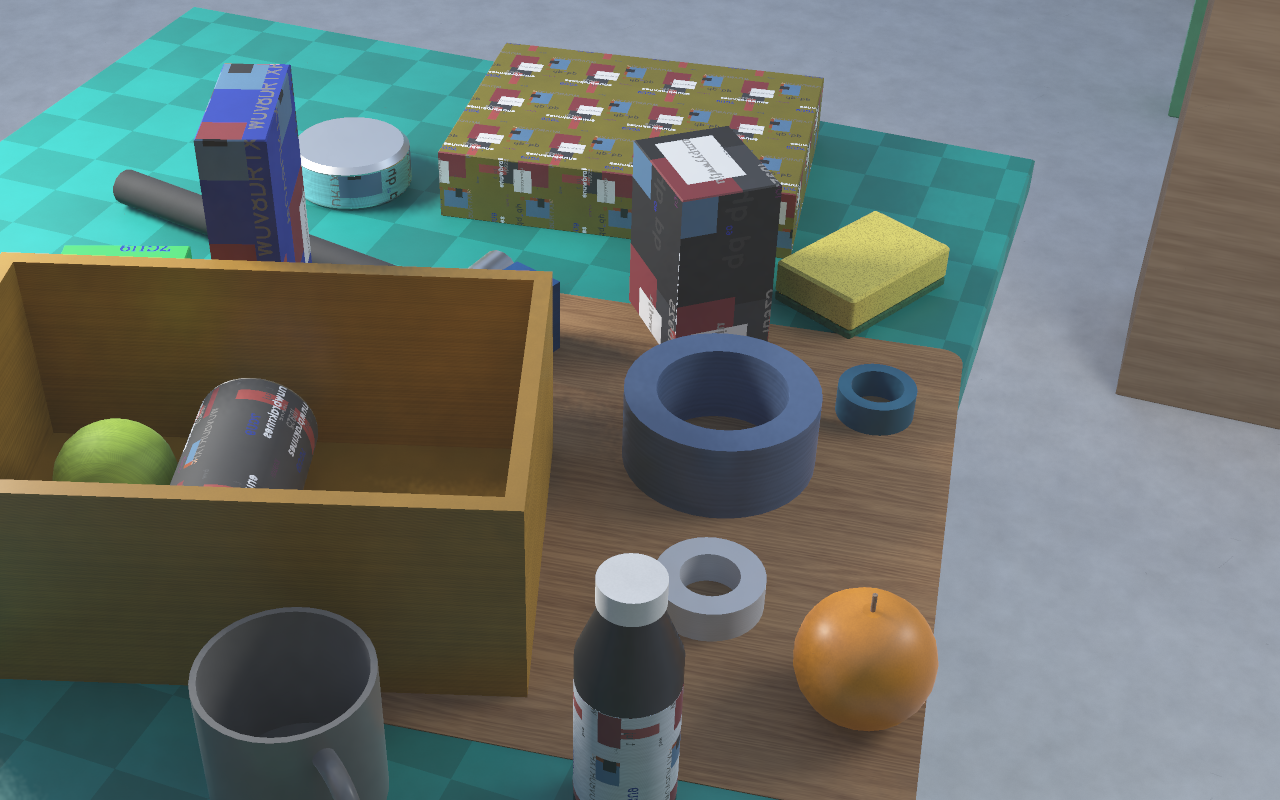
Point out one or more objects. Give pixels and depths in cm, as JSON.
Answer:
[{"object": "box", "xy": [702, 235], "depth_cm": 97.5}, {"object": "sponge", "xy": [861, 274], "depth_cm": 106.4}]

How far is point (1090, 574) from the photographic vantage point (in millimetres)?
1922

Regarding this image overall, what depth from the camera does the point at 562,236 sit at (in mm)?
1152

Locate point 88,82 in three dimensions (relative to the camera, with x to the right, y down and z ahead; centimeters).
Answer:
(-44.6, -25.7, 132.2)

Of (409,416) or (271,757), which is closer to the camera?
(271,757)

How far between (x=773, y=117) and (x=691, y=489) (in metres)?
0.394

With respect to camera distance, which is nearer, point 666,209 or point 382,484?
point 382,484

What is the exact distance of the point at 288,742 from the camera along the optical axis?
0.675 metres

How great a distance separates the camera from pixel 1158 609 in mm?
1878

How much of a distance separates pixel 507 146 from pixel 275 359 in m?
0.299

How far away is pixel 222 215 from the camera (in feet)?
2.925

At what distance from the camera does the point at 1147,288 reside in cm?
210.4

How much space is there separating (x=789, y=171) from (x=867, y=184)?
0.116 meters

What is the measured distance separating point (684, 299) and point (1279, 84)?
119.2 centimetres

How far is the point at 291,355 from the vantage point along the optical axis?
0.915 metres

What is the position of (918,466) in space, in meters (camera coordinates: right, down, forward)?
(0.163, 0.039, 0.955)

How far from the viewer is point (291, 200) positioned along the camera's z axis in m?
0.944

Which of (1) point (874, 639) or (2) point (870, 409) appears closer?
(1) point (874, 639)
